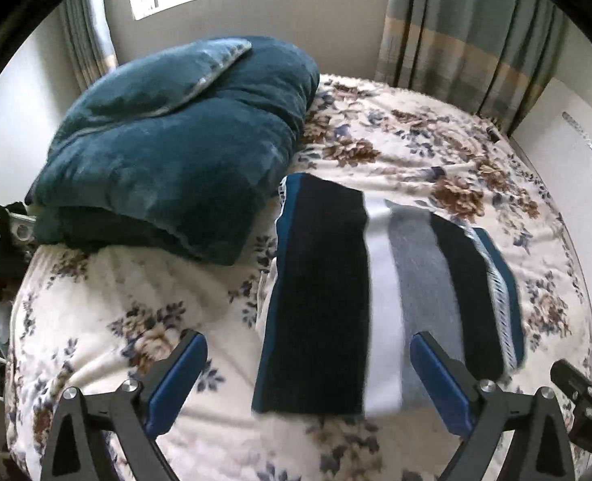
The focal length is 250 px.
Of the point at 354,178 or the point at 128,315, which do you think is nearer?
the point at 128,315

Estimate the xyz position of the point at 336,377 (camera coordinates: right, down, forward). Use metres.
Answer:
(0.028, 0.094, 0.150)

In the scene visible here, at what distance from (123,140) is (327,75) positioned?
2.830ft

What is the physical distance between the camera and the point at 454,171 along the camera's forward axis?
0.552 meters

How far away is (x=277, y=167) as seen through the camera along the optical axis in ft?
1.382

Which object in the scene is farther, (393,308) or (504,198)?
(504,198)

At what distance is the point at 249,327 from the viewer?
1.204 feet

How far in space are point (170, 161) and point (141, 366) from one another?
32.9 centimetres

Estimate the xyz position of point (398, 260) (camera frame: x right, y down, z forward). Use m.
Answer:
(0.093, 0.017, 0.211)

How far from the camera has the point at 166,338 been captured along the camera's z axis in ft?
1.142

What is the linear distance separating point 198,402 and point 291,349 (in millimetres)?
257

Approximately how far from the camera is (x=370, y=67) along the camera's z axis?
3.213 feet

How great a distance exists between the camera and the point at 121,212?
1.061 ft

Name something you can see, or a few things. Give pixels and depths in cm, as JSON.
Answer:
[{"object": "floral bedspread", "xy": [447, 148], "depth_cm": 61.3}, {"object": "striped garment", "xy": [370, 293], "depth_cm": 18.4}, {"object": "folded dark teal blanket", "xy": [176, 148], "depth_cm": 31.0}]

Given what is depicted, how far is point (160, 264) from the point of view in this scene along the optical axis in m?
0.426

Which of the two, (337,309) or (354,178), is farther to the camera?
(354,178)

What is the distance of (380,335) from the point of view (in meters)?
0.167

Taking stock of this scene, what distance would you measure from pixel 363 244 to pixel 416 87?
1181mm
